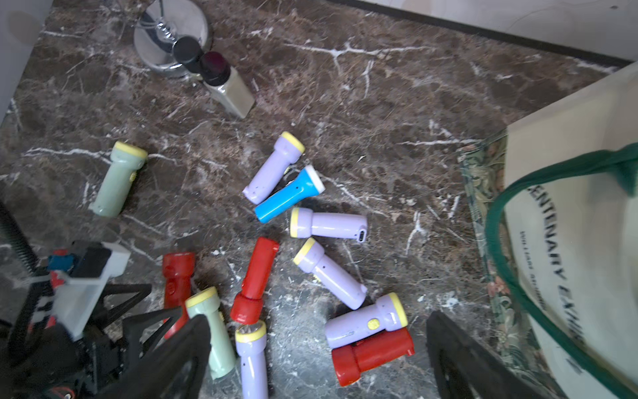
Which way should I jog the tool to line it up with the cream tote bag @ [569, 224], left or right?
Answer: Right
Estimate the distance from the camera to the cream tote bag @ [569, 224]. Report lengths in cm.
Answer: 19.4 cm
